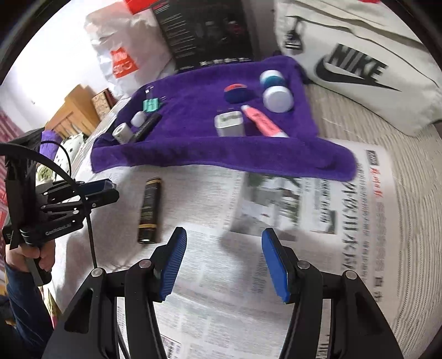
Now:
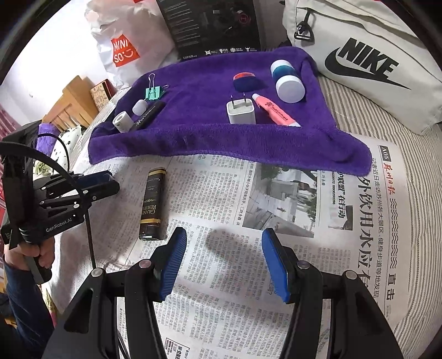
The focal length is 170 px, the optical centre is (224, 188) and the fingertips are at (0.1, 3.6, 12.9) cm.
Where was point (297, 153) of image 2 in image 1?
[282, 162]
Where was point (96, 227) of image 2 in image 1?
[97, 232]
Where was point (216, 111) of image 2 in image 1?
[209, 122]
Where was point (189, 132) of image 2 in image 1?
[183, 145]
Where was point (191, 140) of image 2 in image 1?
[185, 152]
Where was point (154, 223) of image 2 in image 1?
[151, 228]
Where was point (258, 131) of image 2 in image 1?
[244, 142]
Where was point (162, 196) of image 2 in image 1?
[158, 203]
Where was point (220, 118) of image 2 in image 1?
[212, 129]
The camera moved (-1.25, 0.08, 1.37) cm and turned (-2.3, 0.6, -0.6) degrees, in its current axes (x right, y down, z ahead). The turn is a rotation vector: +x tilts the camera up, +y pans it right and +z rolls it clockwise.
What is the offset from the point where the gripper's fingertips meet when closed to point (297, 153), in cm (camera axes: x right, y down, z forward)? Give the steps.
Same point in image 1: (282, 162)
Lens distortion: too large to triangulate
Depth ≈ 13.7 cm
Right of the camera ≈ 6.4 cm
Down from the camera ≈ -3.0 cm
Offset = (right, down, depth) - fingertips = (6.4, -3.0, 13.7) - (0.1, 3.6, 12.9) = (6.3, -6.6, 0.8) cm
If I closed now, would that point be between the fingertips? no
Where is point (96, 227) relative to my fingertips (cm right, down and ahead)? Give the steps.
Same point in image 1: (97, 232)
Lens distortion: too large to triangulate
Depth ≈ 16.9 cm
Right of the camera ≈ -16.5 cm
Down from the camera ≈ 5.1 cm
Offset = (right, down, depth) - fingertips = (-16.5, 5.1, 16.9) - (0.1, 3.6, 12.9) = (-16.6, 1.5, 4.0) cm
If I closed now, would that point be between the fingertips? no
